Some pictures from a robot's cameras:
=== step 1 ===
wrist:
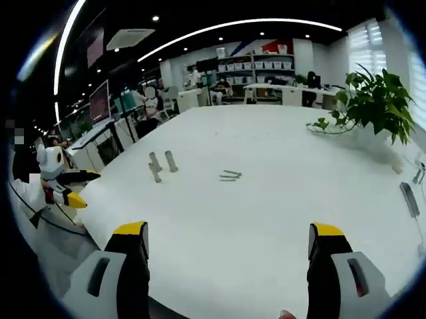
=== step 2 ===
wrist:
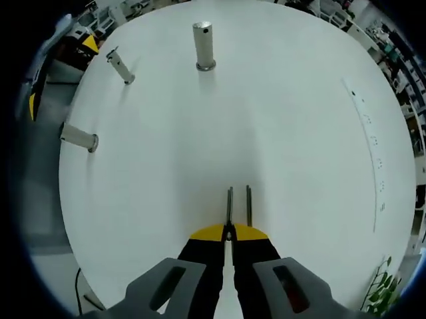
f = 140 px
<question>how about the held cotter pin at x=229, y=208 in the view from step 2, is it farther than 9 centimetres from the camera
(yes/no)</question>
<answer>yes</answer>
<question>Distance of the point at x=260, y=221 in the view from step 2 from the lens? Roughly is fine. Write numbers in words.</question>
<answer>twelve centimetres</answer>
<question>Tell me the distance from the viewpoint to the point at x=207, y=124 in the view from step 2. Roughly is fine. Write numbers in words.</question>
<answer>fourteen centimetres</answer>
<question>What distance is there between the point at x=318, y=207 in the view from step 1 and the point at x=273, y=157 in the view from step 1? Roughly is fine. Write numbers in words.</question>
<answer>twenty-three centimetres</answer>
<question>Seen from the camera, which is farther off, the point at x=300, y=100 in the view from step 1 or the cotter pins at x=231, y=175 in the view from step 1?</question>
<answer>the point at x=300, y=100 in the view from step 1</answer>
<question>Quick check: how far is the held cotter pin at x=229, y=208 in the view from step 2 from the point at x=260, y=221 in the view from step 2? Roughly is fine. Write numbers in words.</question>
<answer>three centimetres</answer>
